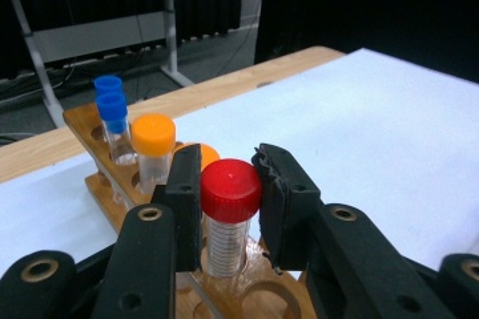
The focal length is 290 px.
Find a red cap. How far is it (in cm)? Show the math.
Pixel: (230, 182)
Edges: (230, 160), (230, 222)
Apparent span = 222 - 160 = 62 px
Actual span: about 1.9 cm
Distance from the camera = focal length * actual span / apparent span = 290 * 1.9 / 62 = 8.9 cm
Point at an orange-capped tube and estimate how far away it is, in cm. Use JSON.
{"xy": [152, 125], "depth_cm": 13.7}
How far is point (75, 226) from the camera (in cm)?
24.4
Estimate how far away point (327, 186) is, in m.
0.285
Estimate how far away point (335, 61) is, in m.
0.524
